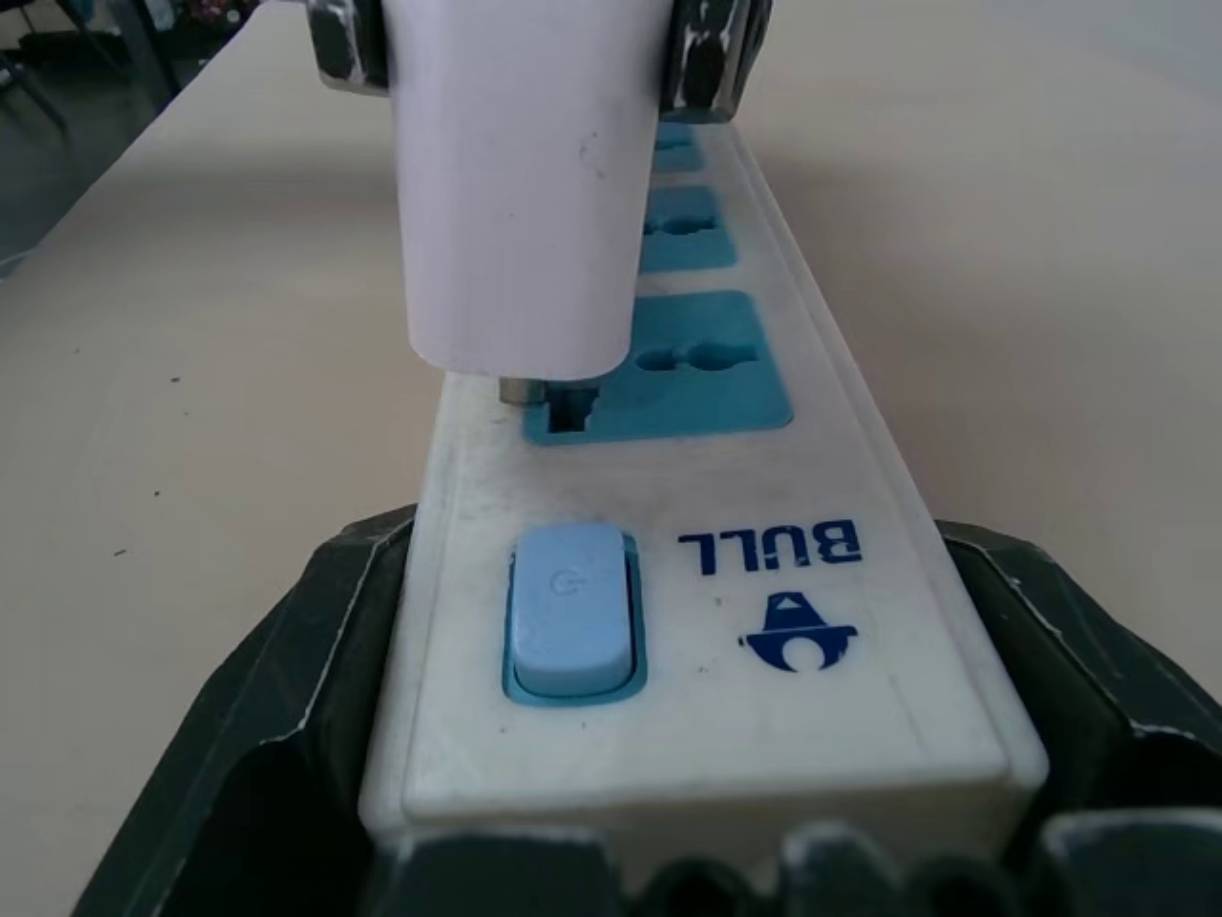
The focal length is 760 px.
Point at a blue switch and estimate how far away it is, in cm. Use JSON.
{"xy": [568, 612], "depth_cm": 6.9}
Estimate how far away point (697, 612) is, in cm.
7.1
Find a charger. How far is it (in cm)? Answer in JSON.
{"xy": [510, 193], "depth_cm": 7.0}
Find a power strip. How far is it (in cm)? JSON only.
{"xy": [764, 631], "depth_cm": 6.9}
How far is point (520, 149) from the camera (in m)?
0.069
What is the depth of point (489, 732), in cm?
6.3
